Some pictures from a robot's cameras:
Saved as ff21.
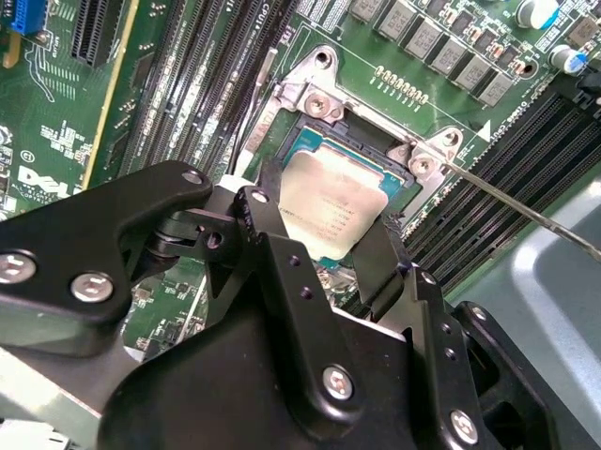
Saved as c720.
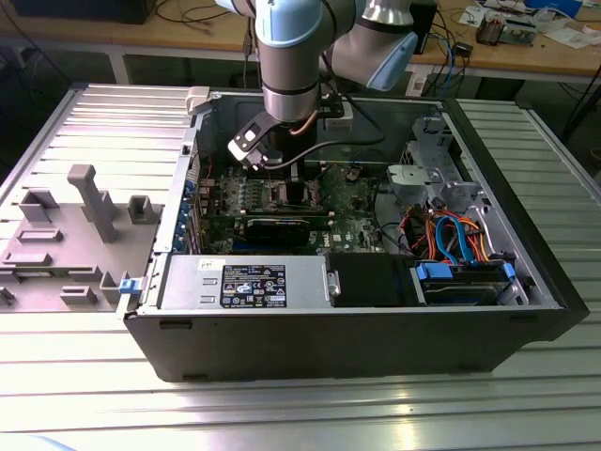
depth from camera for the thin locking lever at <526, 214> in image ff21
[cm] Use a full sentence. In camera coordinates, the thin locking lever at <526, 214> in image ff21 has a depth of 10.4 centimeters.
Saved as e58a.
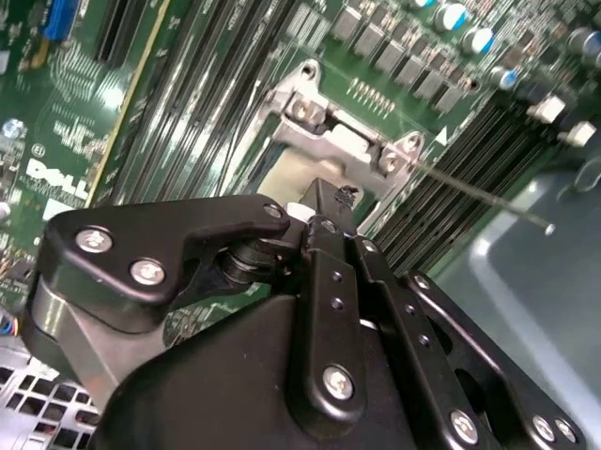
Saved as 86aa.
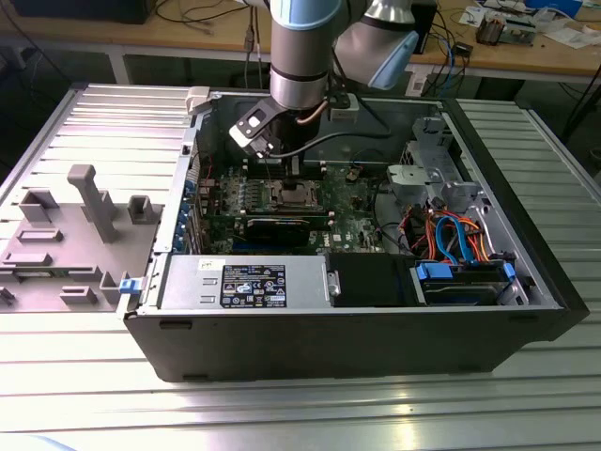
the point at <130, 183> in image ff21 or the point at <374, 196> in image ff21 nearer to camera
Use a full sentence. Checking the point at <130, 183> in image ff21 against the point at <374, 196> in image ff21, the one with less depth is the point at <130, 183> in image ff21.
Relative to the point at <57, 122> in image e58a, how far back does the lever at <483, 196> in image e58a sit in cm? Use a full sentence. How much farther the lever at <483, 196> in image e58a is than the point at <57, 122> in image e58a from the camera: 2.6 centimeters.
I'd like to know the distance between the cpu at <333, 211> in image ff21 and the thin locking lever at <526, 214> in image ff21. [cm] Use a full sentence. The Euclidean distance from the cpu at <333, 211> in image ff21 to the thin locking lever at <526, 214> in image ff21 measures 6.7 centimeters.
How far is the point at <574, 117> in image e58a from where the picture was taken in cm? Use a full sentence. The camera is separated from the point at <574, 117> in image e58a by 14.6 centimeters.
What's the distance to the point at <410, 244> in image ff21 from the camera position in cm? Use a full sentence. From where the picture was taken, the point at <410, 244> in image ff21 is about 16.8 centimeters away.
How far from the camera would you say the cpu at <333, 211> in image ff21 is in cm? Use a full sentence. Measured from the camera, the cpu at <333, 211> in image ff21 is 14.8 centimeters away.
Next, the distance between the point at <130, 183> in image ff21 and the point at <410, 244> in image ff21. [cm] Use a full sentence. The distance from the point at <130, 183> in image ff21 to the point at <410, 244> in image ff21 is 12.2 centimeters.
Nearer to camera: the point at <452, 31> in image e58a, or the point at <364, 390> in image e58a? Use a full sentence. Comparing how far the point at <452, 31> in image e58a and the point at <364, 390> in image e58a are from the camera, the nearer is the point at <364, 390> in image e58a.
